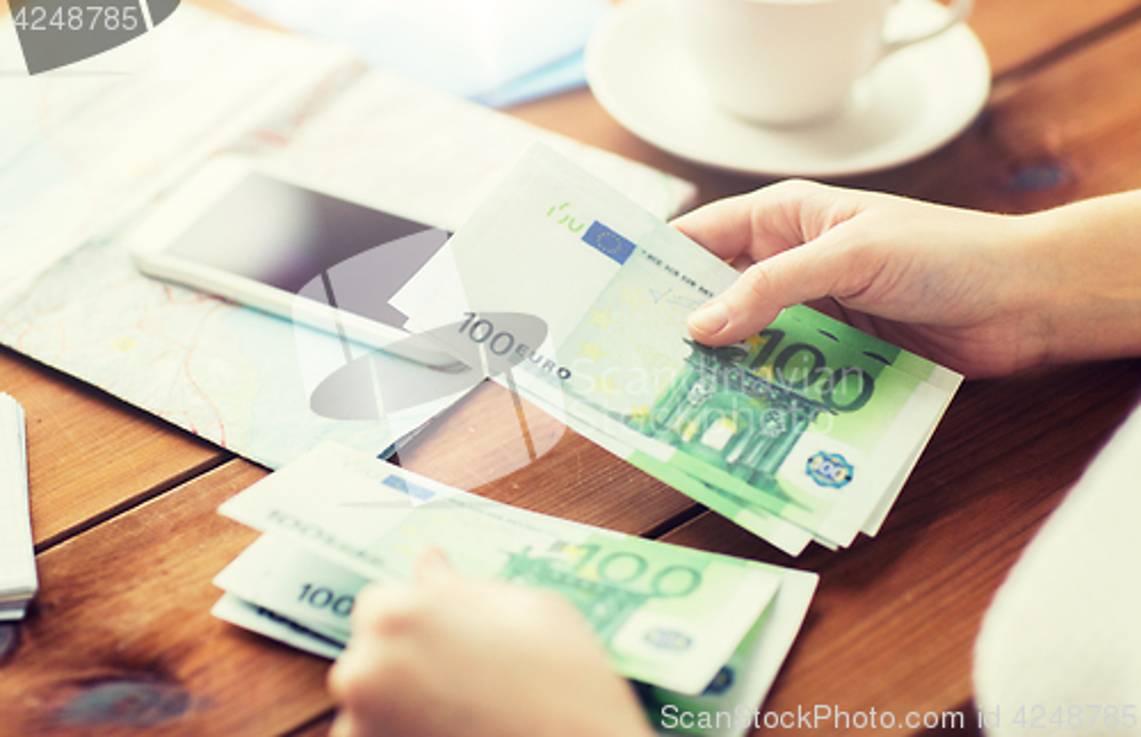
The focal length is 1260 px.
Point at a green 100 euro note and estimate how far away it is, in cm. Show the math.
Position in the image: (516, 546)
Edge pixels: (229, 500), (754, 624)
Span in pixels = √((754 - 229)² + (624 - 500)²) = 539 px
True span ≈ 13.6 cm
Distance = focal length · true span / span in pixels = 1260 · 13.6 / 539 = 31.8 cm
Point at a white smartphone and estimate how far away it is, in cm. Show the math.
Position in the image: (290, 252)
Edge pixels: (154, 208), (455, 359)
Span in pixels = √((455 - 154)² + (359 - 208)²) = 337 px
True span ≈ 10.9 cm
Distance = focal length · true span / span in pixels = 1260 · 10.9 / 337 = 40.8 cm
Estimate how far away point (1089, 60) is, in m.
0.496
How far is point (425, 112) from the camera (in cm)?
48.6
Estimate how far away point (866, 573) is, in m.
0.324
